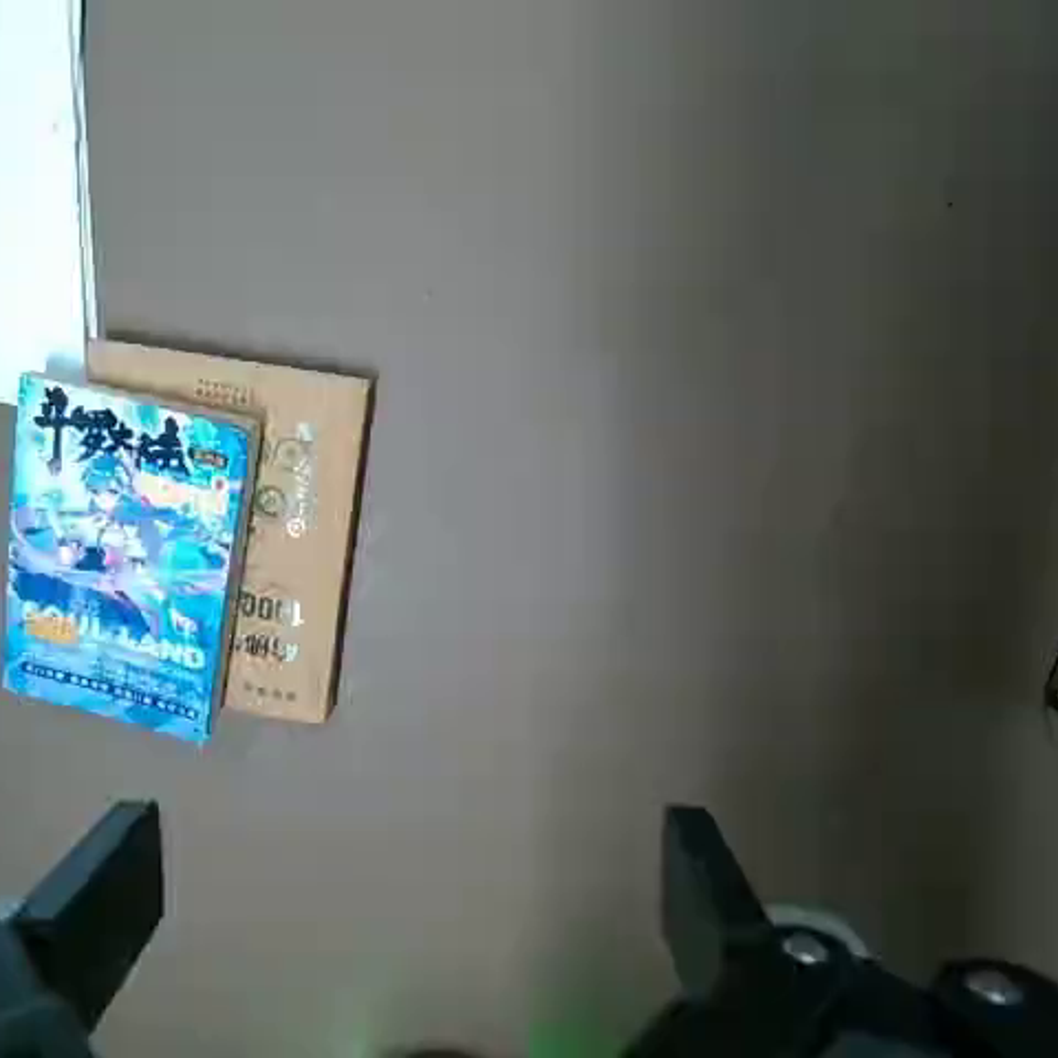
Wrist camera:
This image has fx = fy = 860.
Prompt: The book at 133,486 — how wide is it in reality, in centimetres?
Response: 14.8 centimetres wide.

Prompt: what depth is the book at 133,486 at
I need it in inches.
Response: It's about 20.1 inches away.

